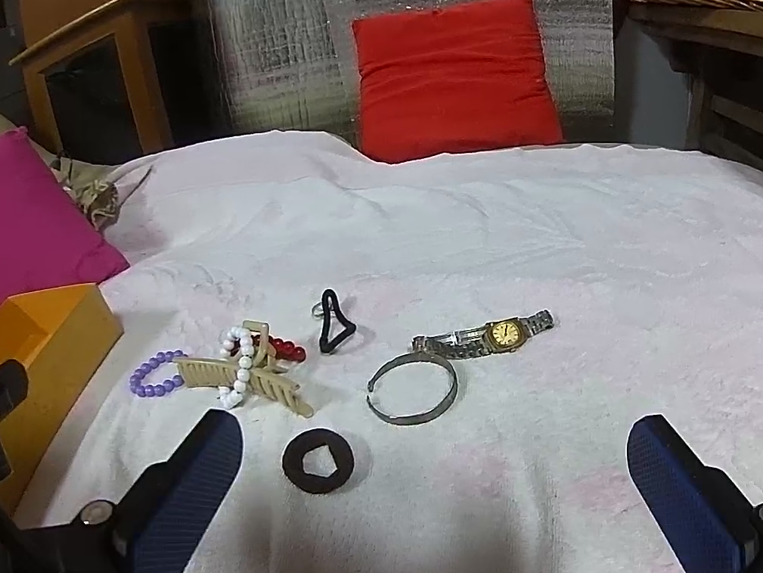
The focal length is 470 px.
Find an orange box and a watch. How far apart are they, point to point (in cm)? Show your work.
Orange box: pixel (60, 331), depth ≈ 31.7 cm
Watch: pixel (505, 334), depth ≈ 33.4 cm
Difference in the image plane ≈ 38.6 cm
Depth difference = 33.4 − 31.7 = 1.7 cm
Distance = √(difference in the image plane² + depth difference²) = √(38.6² + 1.7²) = 38.6 cm
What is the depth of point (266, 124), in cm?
111.5
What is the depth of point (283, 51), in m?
1.010
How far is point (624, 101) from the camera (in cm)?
106.2
